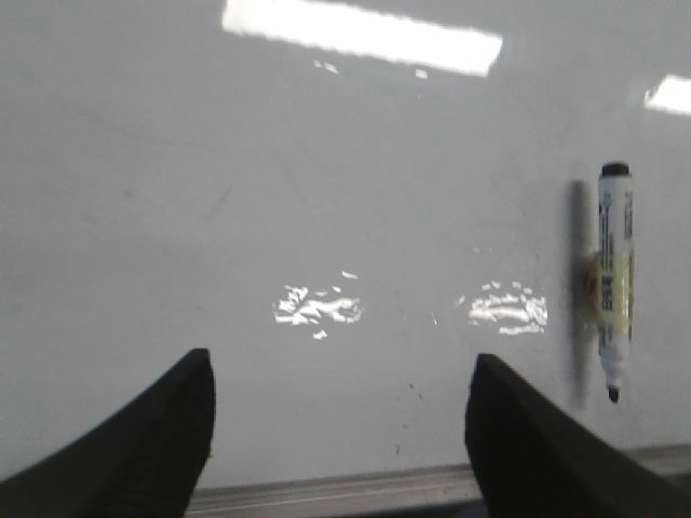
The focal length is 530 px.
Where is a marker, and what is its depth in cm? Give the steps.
Location: (615, 294)
Opposite edges: (614, 401), (616, 162)
Span in the image = √((616 - 614)² + (401 - 162)²) = 239 px
Physical span ≈ 13.3 cm
Depth = focal length × physical span / span in the image = 530 × 13.3 / 239 = 29.5 cm
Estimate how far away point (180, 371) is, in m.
0.10
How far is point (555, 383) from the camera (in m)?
0.29
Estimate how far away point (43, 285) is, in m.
0.21
